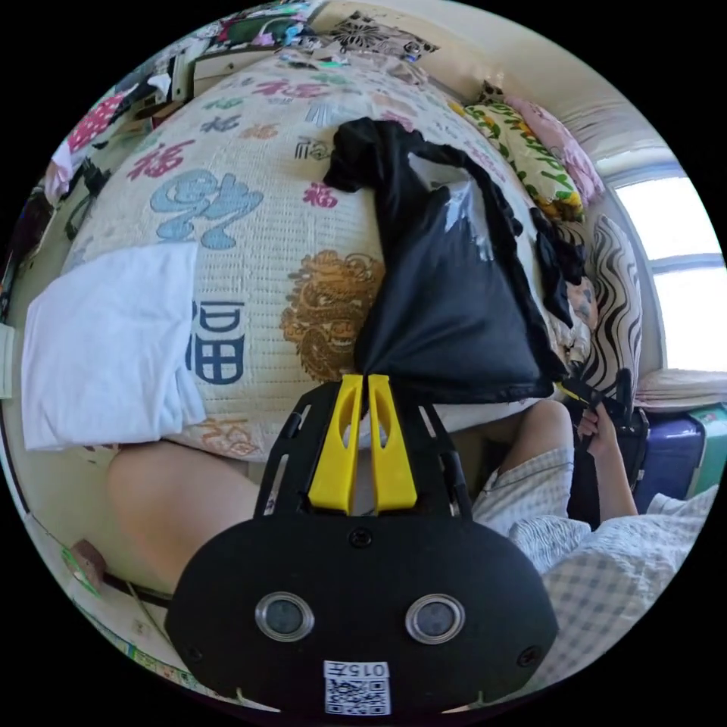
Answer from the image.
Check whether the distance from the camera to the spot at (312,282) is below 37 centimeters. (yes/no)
yes
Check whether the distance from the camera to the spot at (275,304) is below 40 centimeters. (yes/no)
yes
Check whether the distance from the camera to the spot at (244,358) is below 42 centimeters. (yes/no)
yes
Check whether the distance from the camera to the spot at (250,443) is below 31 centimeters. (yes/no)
yes
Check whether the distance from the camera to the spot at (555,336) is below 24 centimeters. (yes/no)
no
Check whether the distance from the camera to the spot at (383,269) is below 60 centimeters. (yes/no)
yes
